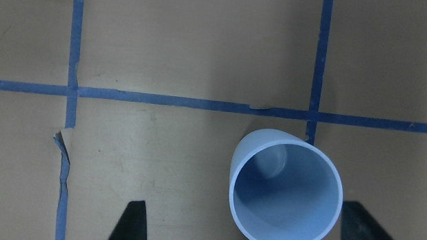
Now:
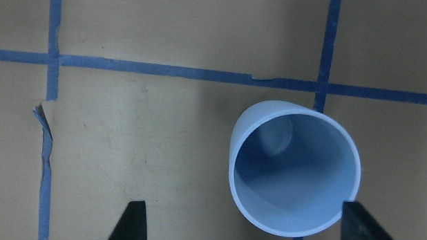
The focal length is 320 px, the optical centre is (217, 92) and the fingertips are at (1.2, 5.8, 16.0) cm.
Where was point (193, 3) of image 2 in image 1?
[197, 42]
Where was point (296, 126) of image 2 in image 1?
[289, 154]
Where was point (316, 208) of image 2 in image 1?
[305, 226]
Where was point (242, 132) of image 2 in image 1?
[241, 158]
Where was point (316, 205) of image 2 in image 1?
[306, 223]
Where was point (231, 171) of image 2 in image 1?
[231, 192]
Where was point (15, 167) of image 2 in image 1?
[35, 189]
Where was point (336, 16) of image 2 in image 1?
[324, 53]
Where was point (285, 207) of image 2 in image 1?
[280, 225]
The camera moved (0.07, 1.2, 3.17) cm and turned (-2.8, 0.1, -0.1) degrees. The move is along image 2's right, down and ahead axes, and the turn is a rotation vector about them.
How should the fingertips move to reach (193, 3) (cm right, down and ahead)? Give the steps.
Match in image 1: (197, 42)
Lens distortion: small
With the camera's turn undone = (197, 42) rotated by (2.8, -0.1, 0.1) degrees = (196, 26)
Shift in y = 26 - 3 = 23 px
Pixels from centre = 26 - 92 = -66 px
Depth = (focal length * move down - pixels from centre * move ahead) / shift = (320 * 1.2 - (-66) * 3.17) / 23 = (384 - (-209.22)) / 23 = 593.22 / 23 = 25.8 cm
Right of the camera = (x - centre x) * depth / focal length = (193 - 217) * 25.8 / 320 = -1.9 cm
Down from the camera = (y - centre y) * depth / focal length = (3 - 92) * 25.8 / 320 = -7.2 cm
From the fingertips = (right, down, depth) - fingertips = (-1.9, -7.2, 25.8) - (1.2, 5.8, 16.0) = (-3.1, -13.0, 9.8) cm
Between the fingers? no
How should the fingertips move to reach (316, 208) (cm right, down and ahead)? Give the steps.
Match in image 1: (305, 226)
Lens distortion: small
With the camera's turn undone = (305, 226) rotated by (2.8, -0.1, 0.1) degrees = (303, 208)
Shift in x = 303 - 316 = -13 px
Pixels from centre = 303 - 217 = 86 px
Depth = (focal length * move right - pixels from centre * move ahead) / shift = (320 * 0.07 - 86 * 3.17) / (-13) = (22.4 - 272.62) / (-13) = -250.22 / (-13) = 19.2 cm
Right of the camera = (x - centre x) * depth / focal length = (316 - 217) * 19.2 / 320 = 5.9 cm
Down from the camera = (y - centre y) * depth / focal length = (208 - 92) * 19.2 / 320 = 7.0 cm
From the fingertips = (right, down, depth) - fingertips = (5.9, 7.0, 19.2) - (1.2, 5.8, 16.0) = (4.7, 1.2, 3.2) cm
Between the fingers? no
